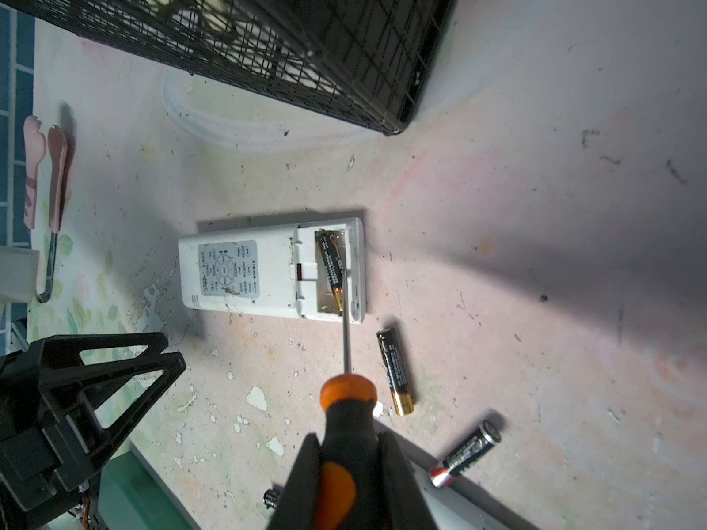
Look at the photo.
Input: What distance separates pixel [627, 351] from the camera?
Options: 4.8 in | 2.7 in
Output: 4.8 in
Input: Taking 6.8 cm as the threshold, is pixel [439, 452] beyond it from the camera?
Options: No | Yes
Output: Yes
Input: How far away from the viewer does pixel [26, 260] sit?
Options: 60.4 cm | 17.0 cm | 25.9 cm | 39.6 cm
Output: 17.0 cm
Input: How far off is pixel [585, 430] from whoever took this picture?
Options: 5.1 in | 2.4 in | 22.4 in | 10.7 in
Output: 5.1 in
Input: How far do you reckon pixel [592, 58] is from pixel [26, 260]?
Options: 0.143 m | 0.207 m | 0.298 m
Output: 0.298 m
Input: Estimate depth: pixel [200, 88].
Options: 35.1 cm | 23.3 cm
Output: 23.3 cm
